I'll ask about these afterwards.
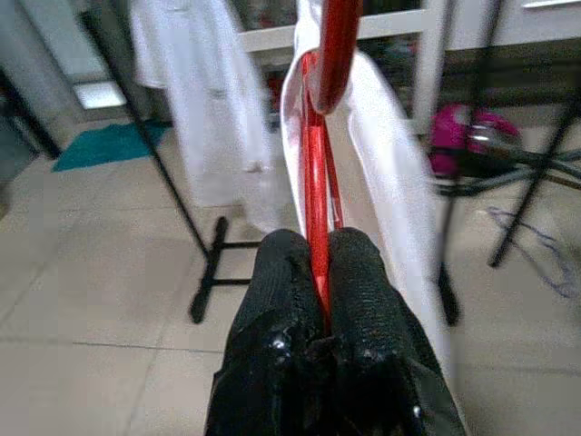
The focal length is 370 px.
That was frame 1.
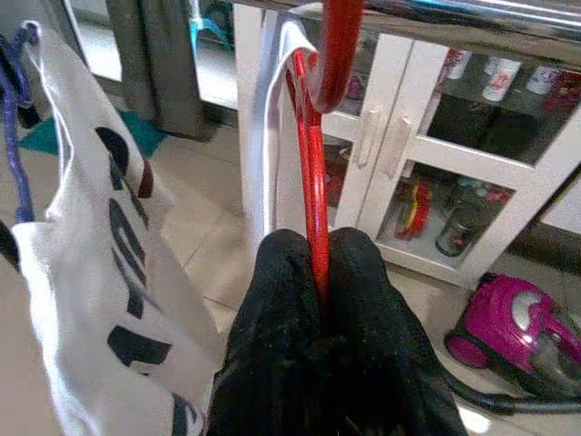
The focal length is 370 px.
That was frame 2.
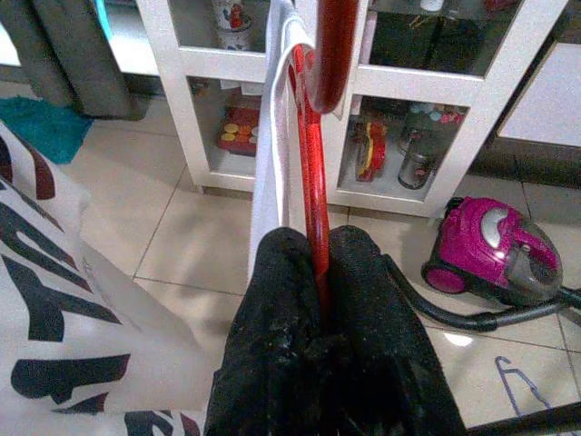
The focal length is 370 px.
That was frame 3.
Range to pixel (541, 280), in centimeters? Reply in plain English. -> The distance between the lens and pixel (541, 280) is 79.9 cm.
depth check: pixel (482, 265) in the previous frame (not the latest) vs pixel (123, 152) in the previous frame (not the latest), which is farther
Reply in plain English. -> Comparing pixel (482, 265) in the previous frame (not the latest) with pixel (123, 152) in the previous frame (not the latest), the object at greater depth is pixel (482, 265) in the previous frame (not the latest).
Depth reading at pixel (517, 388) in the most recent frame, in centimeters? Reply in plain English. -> From the lens, pixel (517, 388) in the most recent frame is about 80.9 cm away.
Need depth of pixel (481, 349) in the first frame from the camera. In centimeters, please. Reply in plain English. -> Pixel (481, 349) in the first frame is at a depth of 84.5 cm.
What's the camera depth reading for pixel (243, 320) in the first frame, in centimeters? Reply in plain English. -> The depth of pixel (243, 320) in the first frame is 6.6 cm.
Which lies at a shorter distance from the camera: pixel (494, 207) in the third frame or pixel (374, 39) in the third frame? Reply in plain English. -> In the depth comparison of pixel (494, 207) in the third frame and pixel (374, 39) in the third frame, the closer one is pixel (374, 39) in the third frame.
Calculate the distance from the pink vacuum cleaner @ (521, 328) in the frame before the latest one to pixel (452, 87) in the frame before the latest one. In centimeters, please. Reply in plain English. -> The segment joining the pink vacuum cleaner @ (521, 328) in the frame before the latest one and pixel (452, 87) in the frame before the latest one has a length of 54.2 cm.
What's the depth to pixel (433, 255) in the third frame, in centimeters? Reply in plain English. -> From the lens, pixel (433, 255) in the third frame is about 89.9 cm away.
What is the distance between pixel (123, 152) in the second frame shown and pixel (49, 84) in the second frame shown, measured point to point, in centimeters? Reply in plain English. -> The vector from pixel (123, 152) in the second frame shown to pixel (49, 84) in the second frame shown has a length of 10.2 cm.
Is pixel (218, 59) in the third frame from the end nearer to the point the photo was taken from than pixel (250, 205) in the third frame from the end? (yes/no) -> Yes.
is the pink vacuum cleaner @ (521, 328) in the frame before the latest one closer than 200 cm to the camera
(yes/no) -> Yes.
